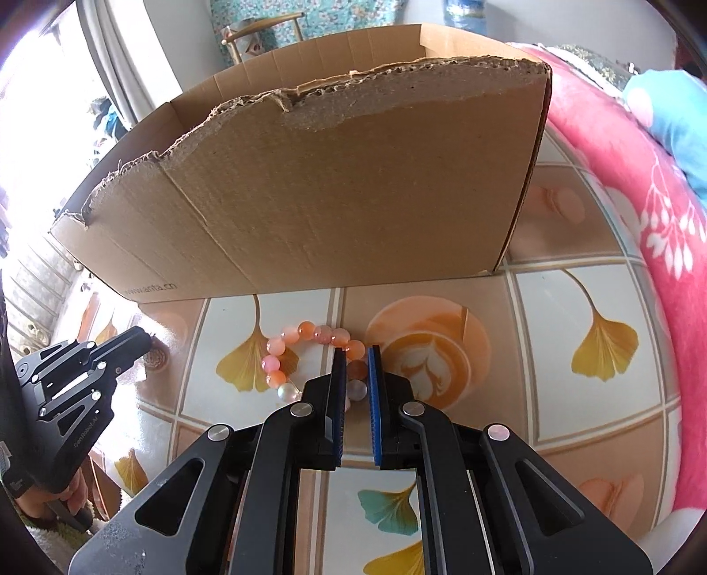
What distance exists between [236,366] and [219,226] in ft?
0.259

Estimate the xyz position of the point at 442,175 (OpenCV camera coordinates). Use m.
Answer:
(0.028, -0.040, 0.085)

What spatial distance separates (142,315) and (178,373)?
3.30 inches

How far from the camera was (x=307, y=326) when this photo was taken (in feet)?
0.448

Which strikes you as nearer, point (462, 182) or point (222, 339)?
point (462, 182)

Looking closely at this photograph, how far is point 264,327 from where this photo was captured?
0.488ft

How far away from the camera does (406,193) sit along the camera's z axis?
0.307 feet

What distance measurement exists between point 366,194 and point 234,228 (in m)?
0.060

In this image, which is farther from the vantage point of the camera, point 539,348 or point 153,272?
point 153,272

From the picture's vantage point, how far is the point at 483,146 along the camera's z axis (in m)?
0.073

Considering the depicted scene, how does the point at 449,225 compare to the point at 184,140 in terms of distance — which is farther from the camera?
the point at 449,225

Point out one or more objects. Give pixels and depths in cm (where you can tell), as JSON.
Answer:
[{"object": "bead bracelet", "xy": [309, 354]}, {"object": "desk", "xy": [574, 288], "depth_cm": 12.0}, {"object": "pink floral blanket", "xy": [627, 186]}, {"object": "cardboard box", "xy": [332, 186], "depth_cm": 9.1}]

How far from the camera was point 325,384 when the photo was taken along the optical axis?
0.305 ft

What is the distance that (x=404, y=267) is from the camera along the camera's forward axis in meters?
0.134

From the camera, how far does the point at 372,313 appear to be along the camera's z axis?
0.141 meters

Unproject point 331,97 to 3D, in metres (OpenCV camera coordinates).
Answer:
(-0.009, -0.054, 0.061)

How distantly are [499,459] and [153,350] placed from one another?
0.216 m

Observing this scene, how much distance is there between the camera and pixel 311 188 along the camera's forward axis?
9.1 centimetres
